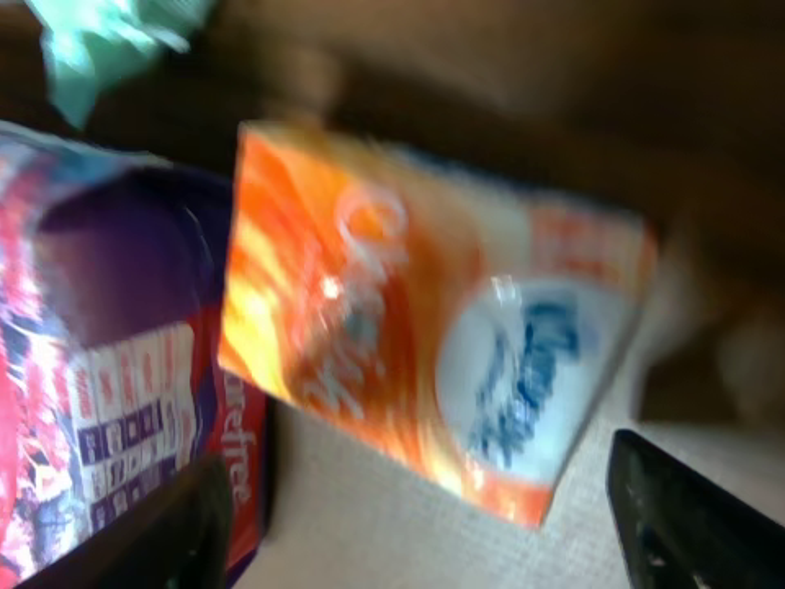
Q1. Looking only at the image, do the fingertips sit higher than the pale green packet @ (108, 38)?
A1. No.

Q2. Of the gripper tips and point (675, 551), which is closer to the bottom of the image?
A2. Point (675, 551).

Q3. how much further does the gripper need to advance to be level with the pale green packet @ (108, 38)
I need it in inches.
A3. Roughly 1.6 in.

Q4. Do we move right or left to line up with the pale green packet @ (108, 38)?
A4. Left.

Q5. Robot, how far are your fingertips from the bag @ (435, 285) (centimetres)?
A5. Roughly 3.8 cm.

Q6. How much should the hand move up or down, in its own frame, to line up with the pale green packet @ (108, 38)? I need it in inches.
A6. Up by 2.9 in.

